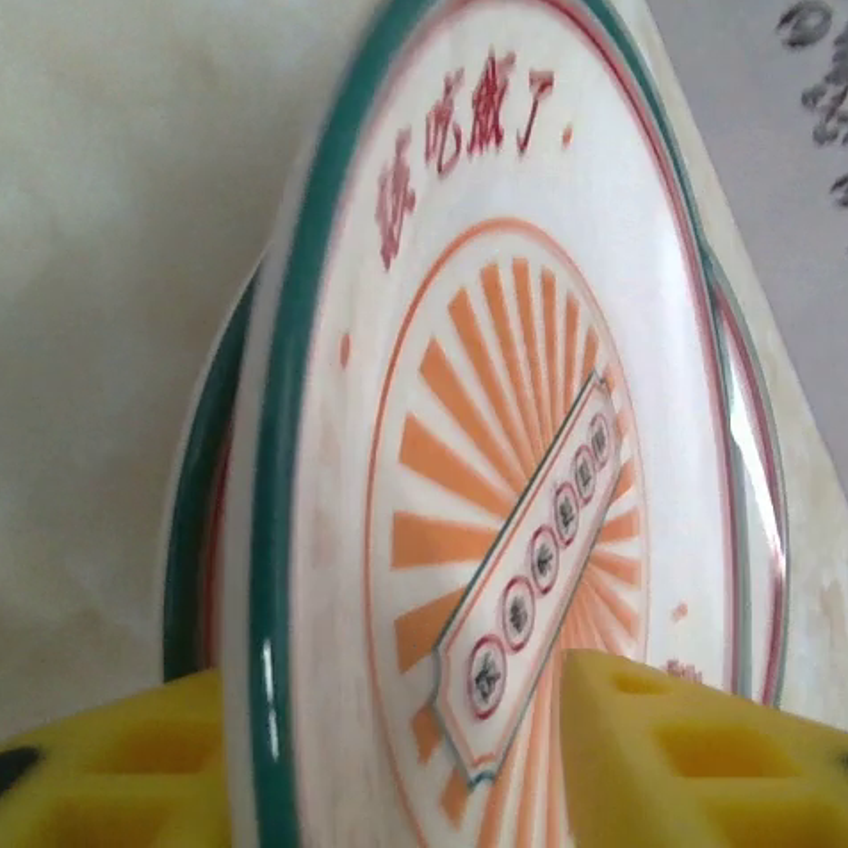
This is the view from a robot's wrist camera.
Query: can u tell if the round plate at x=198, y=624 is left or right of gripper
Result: left
